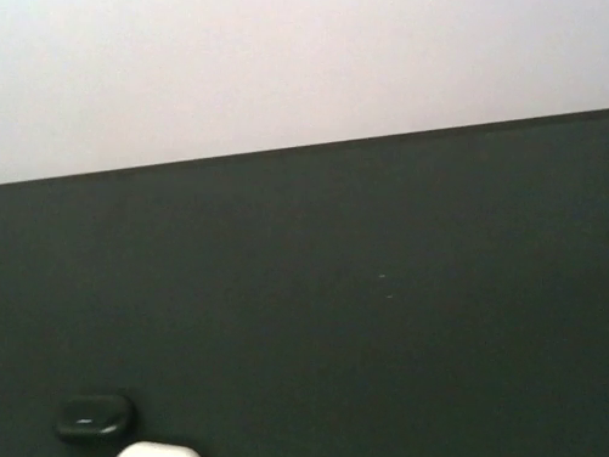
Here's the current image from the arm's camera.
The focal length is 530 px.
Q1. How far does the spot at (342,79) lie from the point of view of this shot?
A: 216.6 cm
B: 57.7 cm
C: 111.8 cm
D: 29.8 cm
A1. B

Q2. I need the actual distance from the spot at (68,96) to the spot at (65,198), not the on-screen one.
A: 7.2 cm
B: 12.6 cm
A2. B

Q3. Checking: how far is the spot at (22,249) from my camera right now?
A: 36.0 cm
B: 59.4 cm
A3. B

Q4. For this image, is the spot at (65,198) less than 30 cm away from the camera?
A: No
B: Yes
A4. A

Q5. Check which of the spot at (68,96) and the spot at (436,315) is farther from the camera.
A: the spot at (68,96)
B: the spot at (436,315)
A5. A

